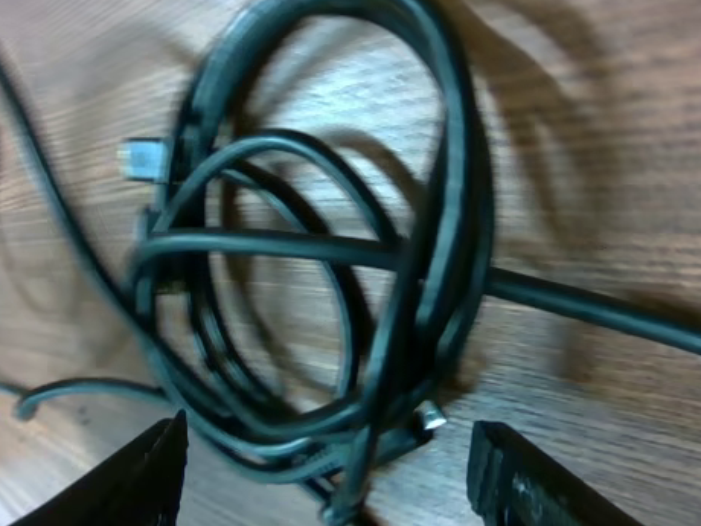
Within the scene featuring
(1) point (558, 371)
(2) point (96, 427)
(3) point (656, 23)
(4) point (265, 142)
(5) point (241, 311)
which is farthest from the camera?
(2) point (96, 427)

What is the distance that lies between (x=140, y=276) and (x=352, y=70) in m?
0.087

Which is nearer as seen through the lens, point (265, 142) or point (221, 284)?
point (265, 142)

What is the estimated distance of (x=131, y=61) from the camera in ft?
0.564

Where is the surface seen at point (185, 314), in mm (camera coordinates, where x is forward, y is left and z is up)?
(164, 55, -17)

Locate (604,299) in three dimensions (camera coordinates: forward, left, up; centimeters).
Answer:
(9.6, -4.9, -0.7)

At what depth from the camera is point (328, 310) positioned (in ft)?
0.464

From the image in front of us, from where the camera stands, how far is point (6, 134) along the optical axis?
245 millimetres

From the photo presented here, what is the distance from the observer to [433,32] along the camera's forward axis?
0.299 ft

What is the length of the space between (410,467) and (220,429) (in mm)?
58

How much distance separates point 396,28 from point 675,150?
60 mm

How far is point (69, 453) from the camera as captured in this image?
28.2cm

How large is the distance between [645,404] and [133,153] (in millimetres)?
163

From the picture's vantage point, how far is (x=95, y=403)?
246 mm

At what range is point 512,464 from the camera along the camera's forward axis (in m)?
0.079

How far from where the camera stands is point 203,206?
0.484ft

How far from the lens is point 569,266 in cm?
10.1

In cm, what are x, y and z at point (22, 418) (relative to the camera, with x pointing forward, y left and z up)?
(31.2, 21.4, -10.1)

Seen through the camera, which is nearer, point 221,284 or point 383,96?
point 383,96

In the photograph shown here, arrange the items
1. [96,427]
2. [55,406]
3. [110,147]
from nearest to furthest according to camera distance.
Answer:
[110,147], [96,427], [55,406]

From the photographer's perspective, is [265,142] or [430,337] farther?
[265,142]

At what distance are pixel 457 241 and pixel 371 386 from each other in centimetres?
3.3

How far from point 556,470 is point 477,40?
0.269ft
